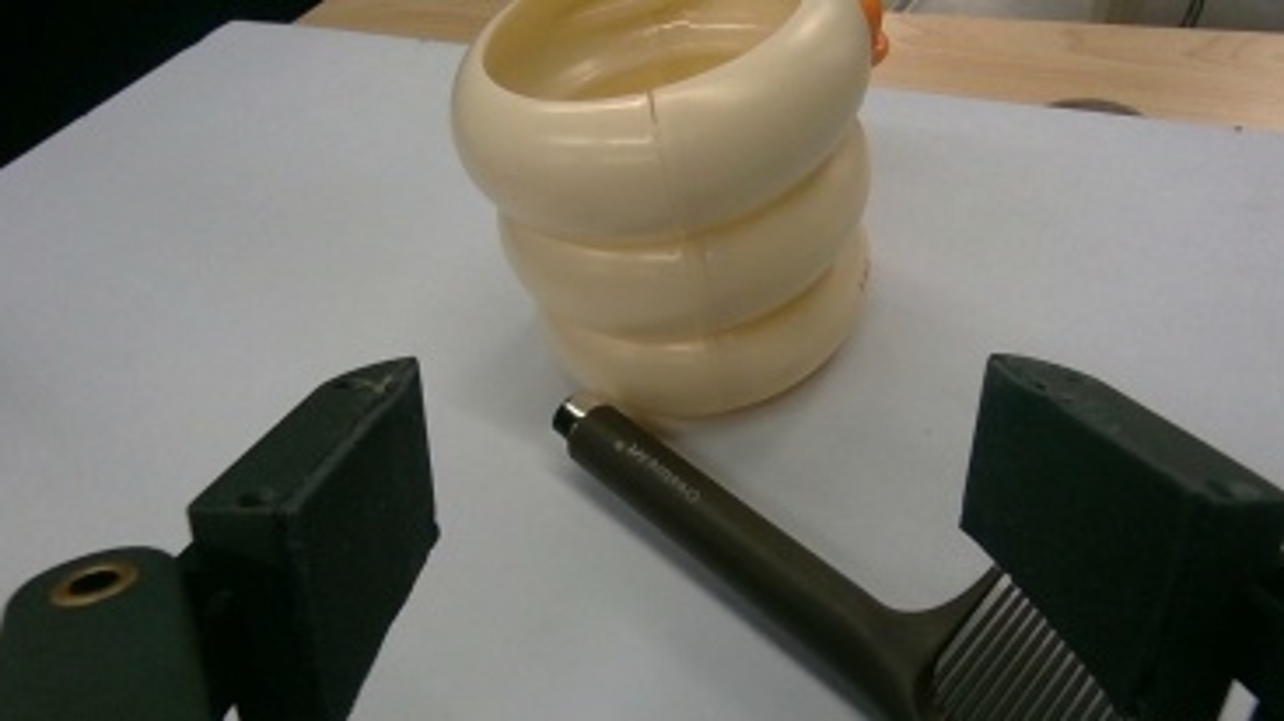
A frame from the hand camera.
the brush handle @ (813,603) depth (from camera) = 0.171 m
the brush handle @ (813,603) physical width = 0.017 m
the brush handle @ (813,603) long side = 0.102 m
